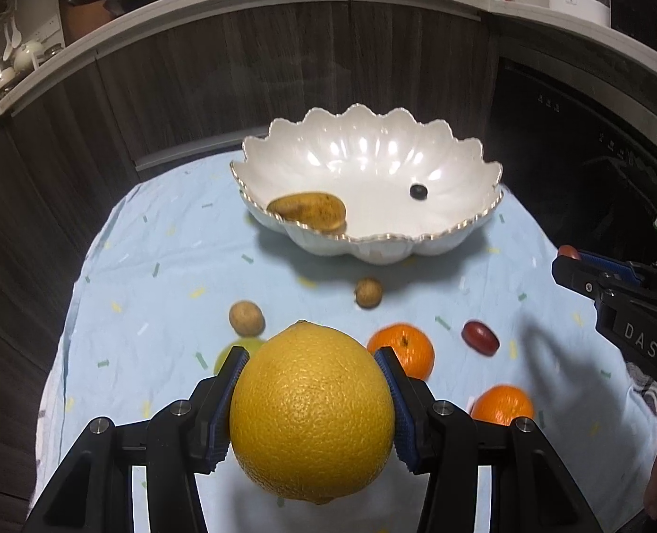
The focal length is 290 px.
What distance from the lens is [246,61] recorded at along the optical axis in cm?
50.8

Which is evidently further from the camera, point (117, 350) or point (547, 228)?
point (547, 228)

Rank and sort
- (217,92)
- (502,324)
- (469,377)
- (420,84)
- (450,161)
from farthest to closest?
1. (420,84)
2. (217,92)
3. (450,161)
4. (502,324)
5. (469,377)

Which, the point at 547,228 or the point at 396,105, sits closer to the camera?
the point at 547,228

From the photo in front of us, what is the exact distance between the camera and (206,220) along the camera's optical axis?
0.315 metres

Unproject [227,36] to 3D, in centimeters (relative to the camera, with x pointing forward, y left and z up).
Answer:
(45.1, 20.6, 50.2)

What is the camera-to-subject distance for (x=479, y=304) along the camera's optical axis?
0.227m

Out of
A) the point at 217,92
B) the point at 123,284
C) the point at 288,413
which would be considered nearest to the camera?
the point at 288,413

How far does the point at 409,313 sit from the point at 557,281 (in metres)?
0.121

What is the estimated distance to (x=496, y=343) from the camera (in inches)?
7.44

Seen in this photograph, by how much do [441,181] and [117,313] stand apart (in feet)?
1.279

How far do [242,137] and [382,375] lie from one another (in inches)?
27.57

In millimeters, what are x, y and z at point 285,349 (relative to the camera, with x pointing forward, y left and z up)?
(82, 12, -24)

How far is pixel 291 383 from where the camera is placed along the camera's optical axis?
0.235ft

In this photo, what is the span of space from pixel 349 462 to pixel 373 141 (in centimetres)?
39.2

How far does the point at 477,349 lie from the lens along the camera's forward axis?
0.199m

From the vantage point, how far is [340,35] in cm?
50.1

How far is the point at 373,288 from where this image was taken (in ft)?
0.740

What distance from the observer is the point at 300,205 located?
24.6cm

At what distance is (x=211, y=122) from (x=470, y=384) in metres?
0.711

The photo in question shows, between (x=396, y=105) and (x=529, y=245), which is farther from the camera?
(x=396, y=105)

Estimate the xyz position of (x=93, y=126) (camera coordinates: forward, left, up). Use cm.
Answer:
(48.9, 58.1, 36.6)

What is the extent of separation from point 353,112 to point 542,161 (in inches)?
19.82
